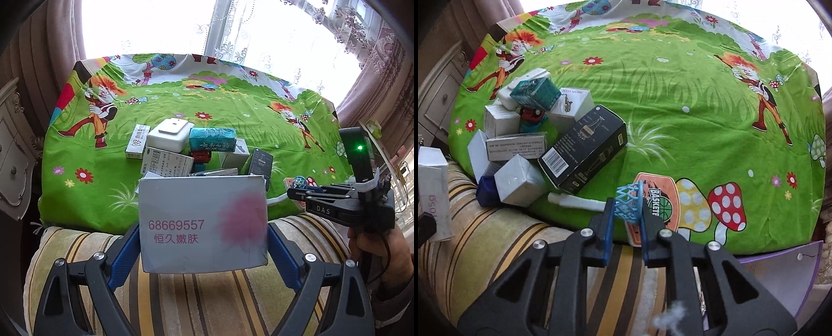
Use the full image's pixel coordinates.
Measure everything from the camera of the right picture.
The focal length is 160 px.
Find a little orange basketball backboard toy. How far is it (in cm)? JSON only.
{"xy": [656, 202], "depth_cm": 12.9}
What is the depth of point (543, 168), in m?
0.130
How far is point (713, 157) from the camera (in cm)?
16.8
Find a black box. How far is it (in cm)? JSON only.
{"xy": [584, 150], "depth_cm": 13.4}
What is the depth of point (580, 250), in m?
0.064
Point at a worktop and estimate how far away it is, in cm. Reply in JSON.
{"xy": [676, 103], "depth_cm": 19.8}
